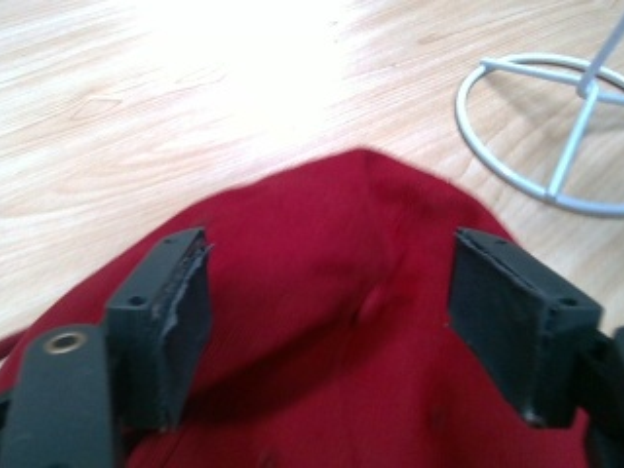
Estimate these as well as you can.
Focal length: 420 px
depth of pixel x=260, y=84 27.4 cm
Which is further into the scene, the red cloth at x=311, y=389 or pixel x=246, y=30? pixel x=246, y=30
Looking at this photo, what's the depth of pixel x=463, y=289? 9.9 cm
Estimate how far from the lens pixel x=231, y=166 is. 23.4 cm
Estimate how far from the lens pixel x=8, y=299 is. 18.2 cm
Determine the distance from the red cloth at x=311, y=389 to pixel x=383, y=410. 2.8 cm
